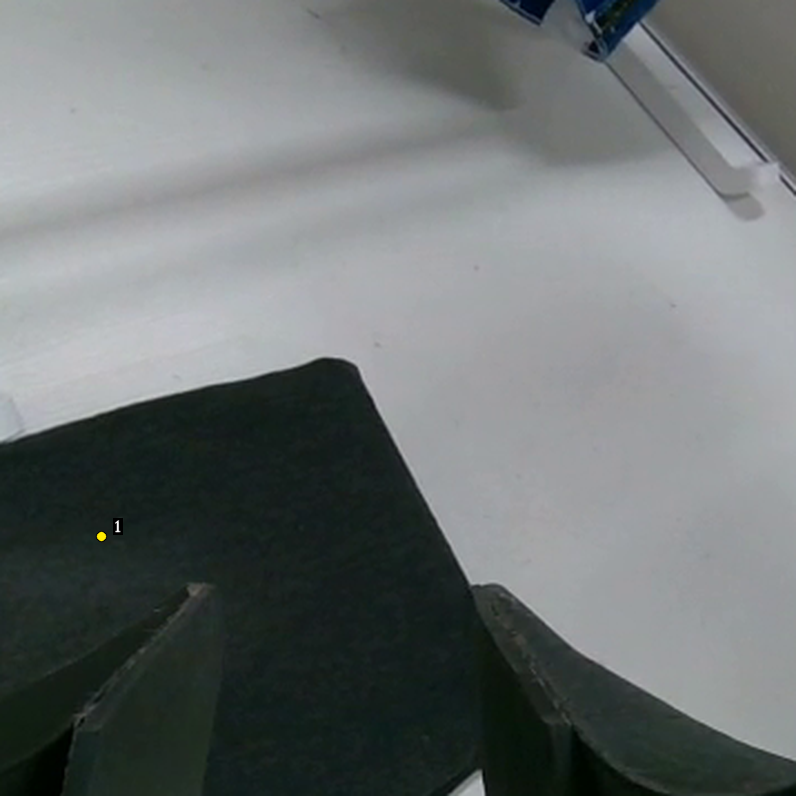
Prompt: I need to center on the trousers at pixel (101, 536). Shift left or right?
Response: It's left for the trousers at pixel (101, 536).

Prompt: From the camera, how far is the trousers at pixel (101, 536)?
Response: I'd estimate 301 millimetres.

